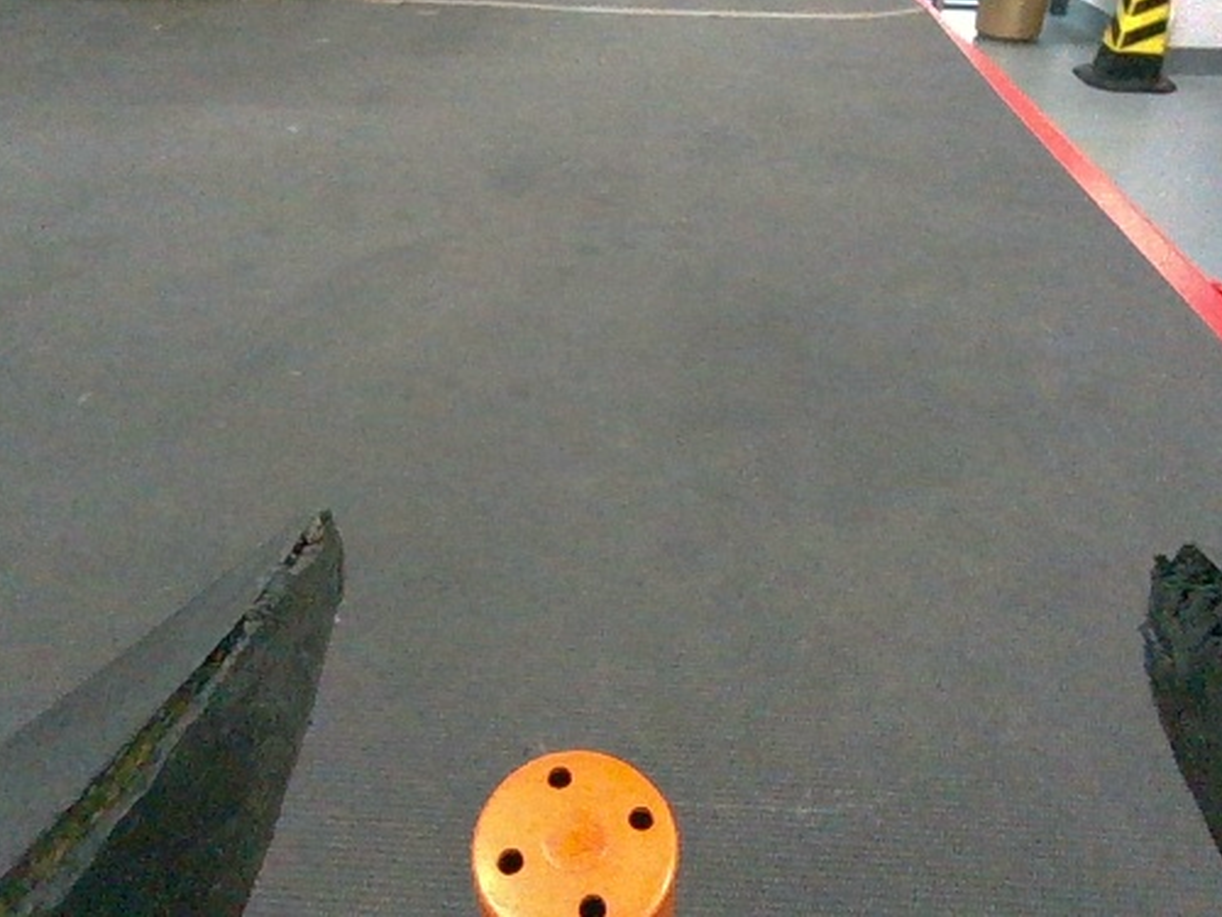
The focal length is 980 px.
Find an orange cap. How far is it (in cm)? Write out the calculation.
Location: (575, 839)
Opposite edges: (472, 832), (678, 832)
Size in the image = 678 - 472 = 206 px
Actual size: about 4.6 cm
Distance from the camera = focal length * actual size / size in the image = 980 * 4.6 / 206 = 21.9 cm
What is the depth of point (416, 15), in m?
1.23
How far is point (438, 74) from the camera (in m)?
1.01
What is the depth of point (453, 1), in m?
1.31
